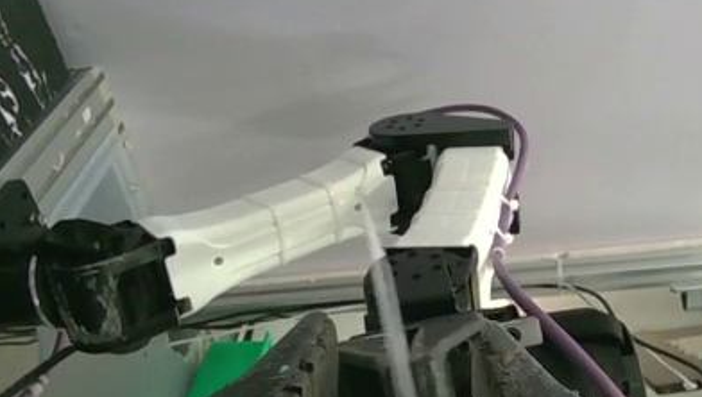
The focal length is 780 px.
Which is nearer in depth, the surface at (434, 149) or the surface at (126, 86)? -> the surface at (434, 149)
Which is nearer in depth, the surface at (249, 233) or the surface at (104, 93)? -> the surface at (249, 233)
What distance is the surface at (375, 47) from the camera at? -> 741 mm
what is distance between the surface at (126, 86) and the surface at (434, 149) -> 353 mm
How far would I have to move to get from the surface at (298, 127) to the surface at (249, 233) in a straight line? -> 264 mm
